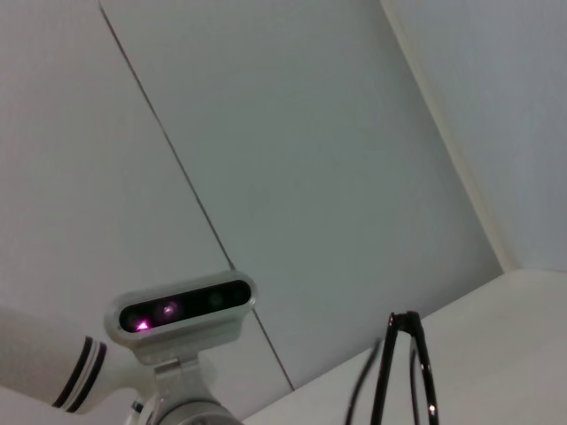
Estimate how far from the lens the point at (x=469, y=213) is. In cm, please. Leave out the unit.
81.2
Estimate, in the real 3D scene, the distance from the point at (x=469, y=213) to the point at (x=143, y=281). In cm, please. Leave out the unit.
48.2
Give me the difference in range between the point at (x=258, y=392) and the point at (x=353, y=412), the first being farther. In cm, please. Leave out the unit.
9.7
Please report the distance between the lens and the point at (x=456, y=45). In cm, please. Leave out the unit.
71.3
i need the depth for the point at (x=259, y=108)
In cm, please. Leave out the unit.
72.1
